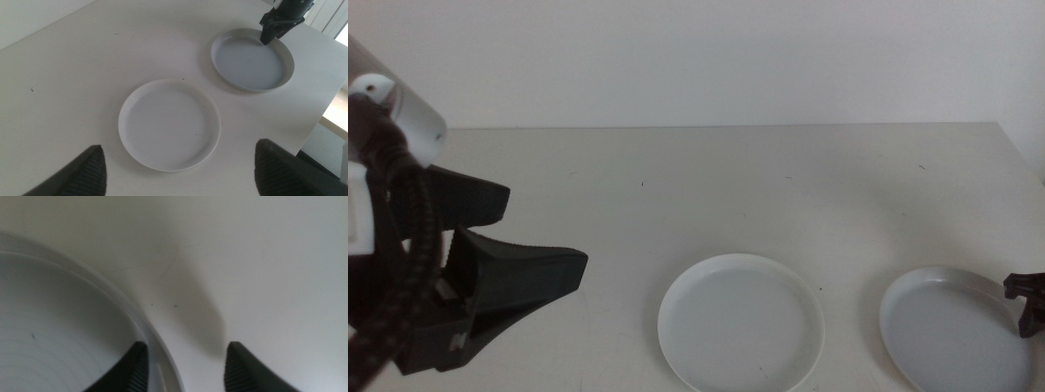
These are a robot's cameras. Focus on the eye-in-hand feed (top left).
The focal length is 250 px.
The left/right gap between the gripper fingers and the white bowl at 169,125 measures 0.4 inches to the left.
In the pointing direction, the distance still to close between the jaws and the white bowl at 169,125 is 12.9 inches.
